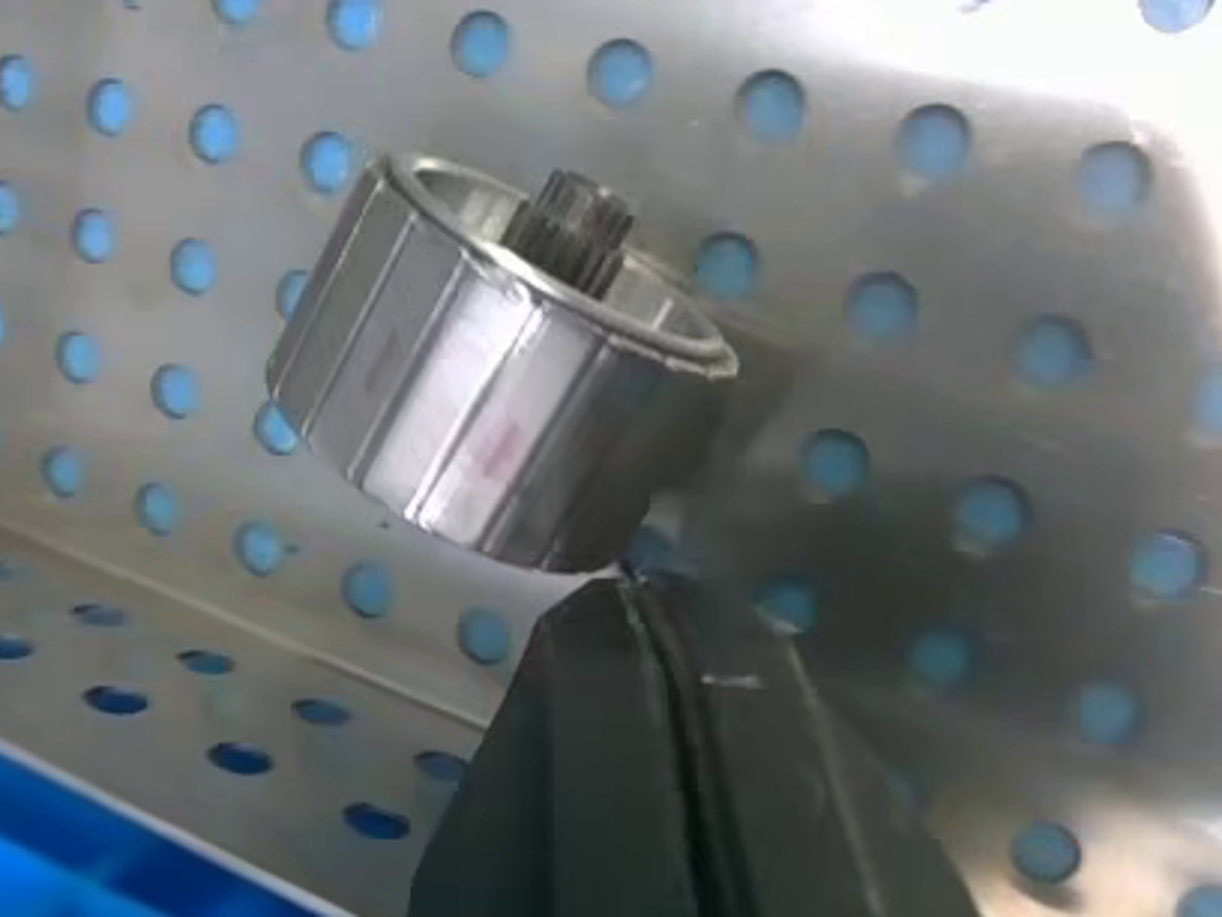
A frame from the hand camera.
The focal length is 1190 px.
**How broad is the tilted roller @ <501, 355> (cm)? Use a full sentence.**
The width of the tilted roller @ <501, 355> is 3.2 cm.

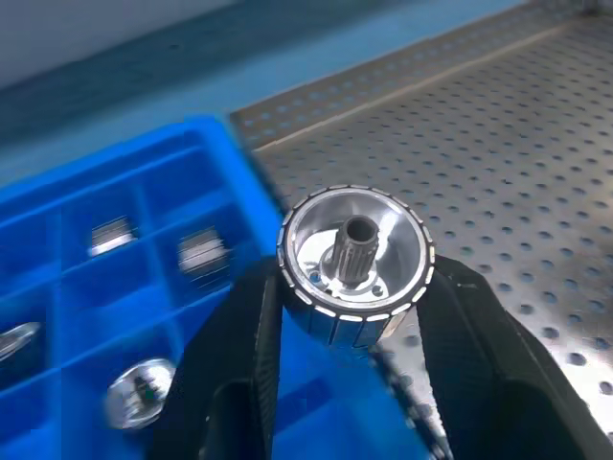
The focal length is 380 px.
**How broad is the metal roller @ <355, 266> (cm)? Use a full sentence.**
The width of the metal roller @ <355, 266> is 3.8 cm.

